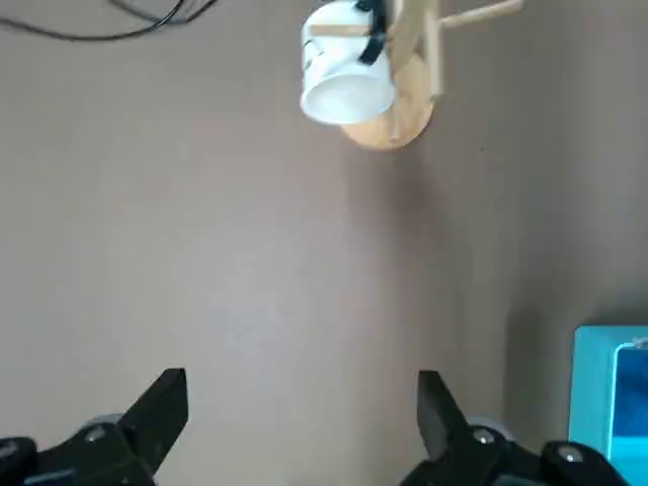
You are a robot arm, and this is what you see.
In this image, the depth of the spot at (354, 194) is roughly 59 centimetres.
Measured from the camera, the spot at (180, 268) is 61 centimetres away.
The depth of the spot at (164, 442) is 12 centimetres.
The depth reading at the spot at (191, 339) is 62 centimetres.
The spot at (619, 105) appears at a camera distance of 57 centimetres.
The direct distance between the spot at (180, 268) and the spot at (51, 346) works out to 25 centimetres.
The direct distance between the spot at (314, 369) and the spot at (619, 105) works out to 60 centimetres.
